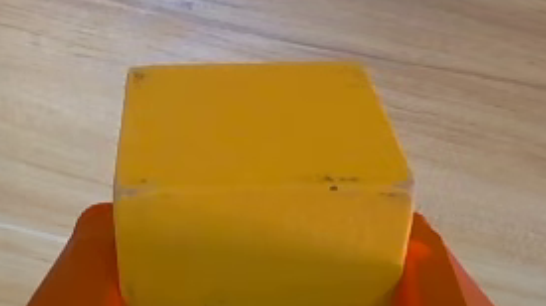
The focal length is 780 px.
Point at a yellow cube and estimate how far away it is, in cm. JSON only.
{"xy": [263, 177], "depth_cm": 11.1}
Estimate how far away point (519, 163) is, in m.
0.270
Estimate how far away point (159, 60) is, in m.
0.258
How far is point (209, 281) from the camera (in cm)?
11.9
